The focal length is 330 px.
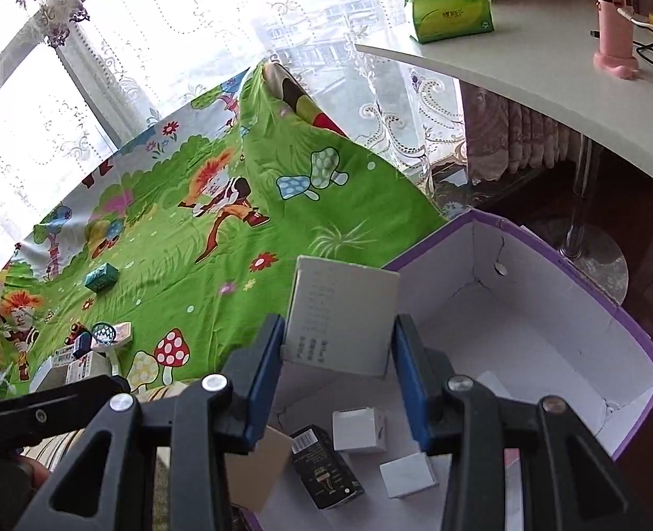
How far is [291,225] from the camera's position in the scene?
37.4 centimetres

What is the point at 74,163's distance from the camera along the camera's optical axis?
63.5cm

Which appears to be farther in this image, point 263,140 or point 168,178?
point 168,178

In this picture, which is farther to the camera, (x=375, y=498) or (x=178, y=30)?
(x=178, y=30)

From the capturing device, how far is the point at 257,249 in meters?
0.381

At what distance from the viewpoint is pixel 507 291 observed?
31.1 cm

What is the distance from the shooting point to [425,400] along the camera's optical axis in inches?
2.93

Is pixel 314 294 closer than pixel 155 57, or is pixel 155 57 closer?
pixel 314 294

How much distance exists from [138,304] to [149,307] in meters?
0.033

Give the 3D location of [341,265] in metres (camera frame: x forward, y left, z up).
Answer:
(0.118, -0.005, 0.000)

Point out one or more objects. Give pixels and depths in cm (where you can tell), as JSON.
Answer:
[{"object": "green tissue pack", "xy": [451, 11], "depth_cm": 34.8}, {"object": "barcode", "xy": [305, 441], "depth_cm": 28.0}, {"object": "purple box", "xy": [641, 336]}, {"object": "curved white tabletop", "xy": [572, 83], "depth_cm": 21.3}, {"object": "small teal box", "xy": [101, 276], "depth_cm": 46.7}]

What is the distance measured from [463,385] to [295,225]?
0.308 metres

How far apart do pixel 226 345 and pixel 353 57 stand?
69.9 centimetres

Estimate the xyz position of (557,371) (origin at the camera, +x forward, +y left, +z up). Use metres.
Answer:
(0.253, -0.229, -0.113)

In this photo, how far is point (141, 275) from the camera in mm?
455

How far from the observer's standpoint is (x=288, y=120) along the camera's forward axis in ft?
1.318

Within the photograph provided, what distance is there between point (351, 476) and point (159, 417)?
0.249 metres

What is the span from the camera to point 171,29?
519 millimetres
